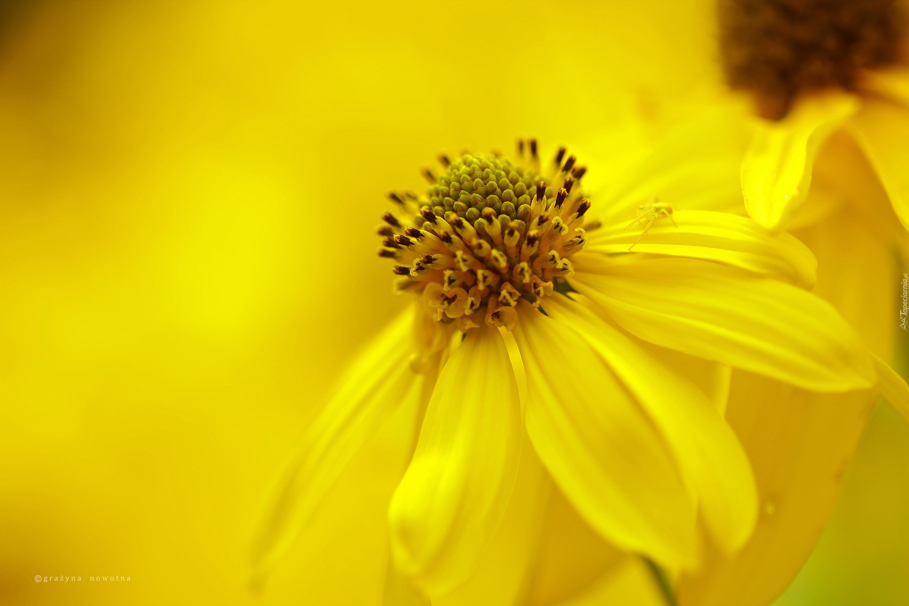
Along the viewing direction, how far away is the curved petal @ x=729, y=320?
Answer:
7.8 cm
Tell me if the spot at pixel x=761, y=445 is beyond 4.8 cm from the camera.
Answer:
yes
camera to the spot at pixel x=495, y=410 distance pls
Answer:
8.1 cm
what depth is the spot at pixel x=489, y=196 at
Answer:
9.3 cm
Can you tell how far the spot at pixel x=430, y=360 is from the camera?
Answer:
9.3 cm
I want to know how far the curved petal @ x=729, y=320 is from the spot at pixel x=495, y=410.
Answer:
2.2 cm
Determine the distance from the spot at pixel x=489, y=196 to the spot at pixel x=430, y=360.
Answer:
1.8 cm
